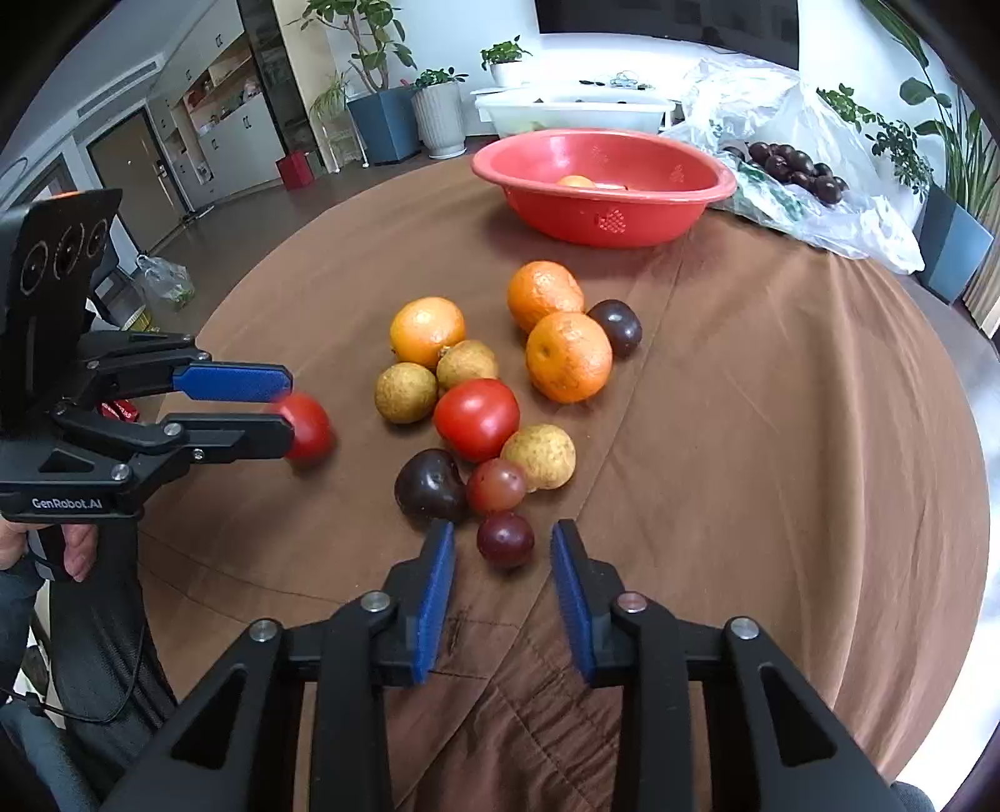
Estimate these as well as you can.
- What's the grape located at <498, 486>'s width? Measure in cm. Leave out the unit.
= 2.0
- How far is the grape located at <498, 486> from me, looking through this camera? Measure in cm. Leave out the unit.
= 11.8
